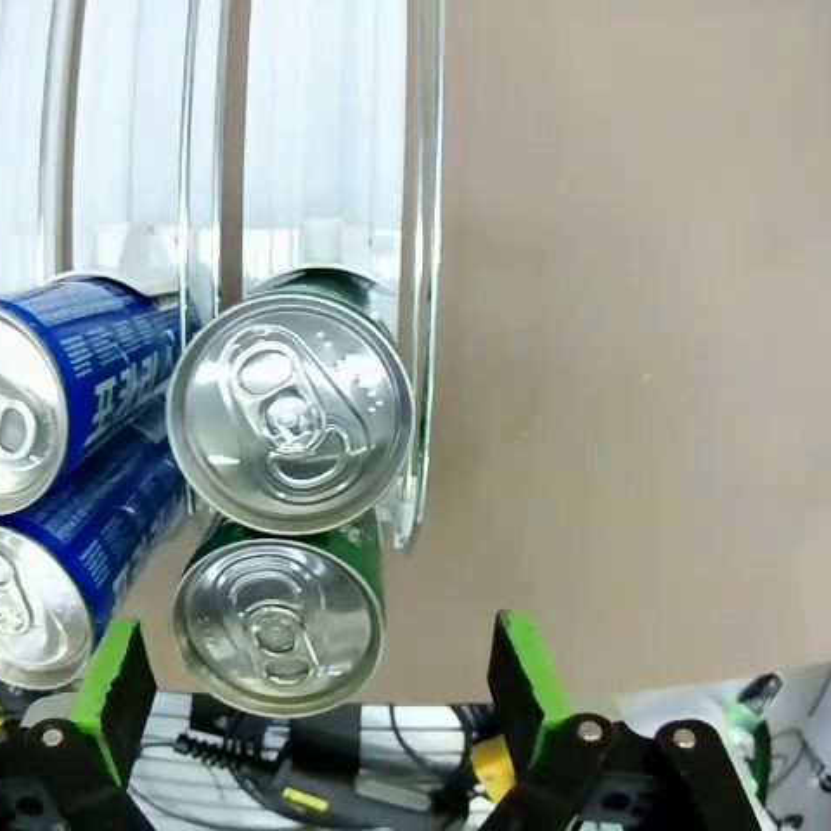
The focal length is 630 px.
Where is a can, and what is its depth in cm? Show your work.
Position in the image: (289, 393)
Opposite edges: (249, 299), (332, 527)
Size in pixels = √((332 - 249)² + (527 - 299)²) = 243 px
Physical size ≈ 5.1 cm
Depth = focal length · physical size / size in pixels = 630 · 5.1 / 243 = 13.2 cm
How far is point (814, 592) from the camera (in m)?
0.297
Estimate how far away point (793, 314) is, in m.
0.252
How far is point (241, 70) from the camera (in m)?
0.227
